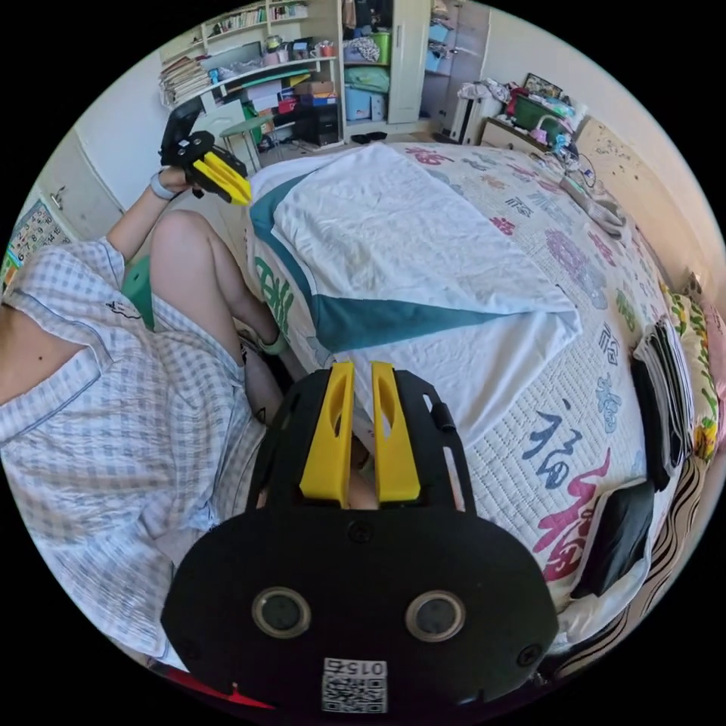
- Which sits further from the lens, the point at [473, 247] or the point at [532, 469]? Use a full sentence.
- Between the point at [473, 247] and the point at [532, 469], the one that lies farther from the camera is the point at [473, 247].
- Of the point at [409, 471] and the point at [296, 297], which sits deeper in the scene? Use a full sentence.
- Between the point at [409, 471] and the point at [296, 297], the object deeper in the scene is the point at [296, 297].
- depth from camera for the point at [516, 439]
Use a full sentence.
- In this image, the depth of the point at [516, 439] is roughly 18.0 centimetres.
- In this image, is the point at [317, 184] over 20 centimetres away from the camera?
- yes
